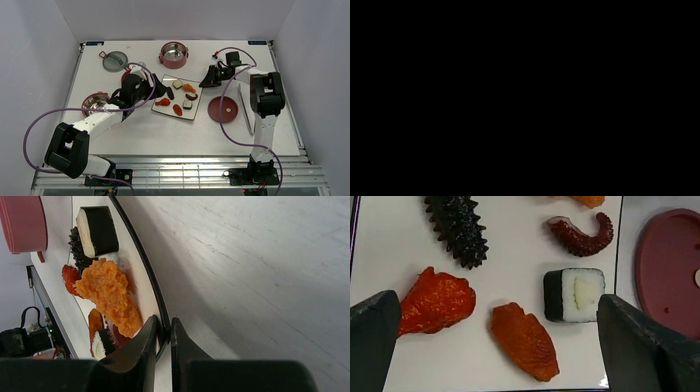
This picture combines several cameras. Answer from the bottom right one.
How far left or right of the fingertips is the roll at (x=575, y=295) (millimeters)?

Looks like 53 millimeters right.

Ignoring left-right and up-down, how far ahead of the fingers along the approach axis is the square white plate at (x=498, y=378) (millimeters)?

I'd say 32 millimeters.

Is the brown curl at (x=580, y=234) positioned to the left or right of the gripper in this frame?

Right, no doubt.

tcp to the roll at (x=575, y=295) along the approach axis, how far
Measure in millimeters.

Around 82 millimeters to go.

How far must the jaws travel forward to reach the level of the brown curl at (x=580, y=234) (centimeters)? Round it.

Roughly 13 centimeters.

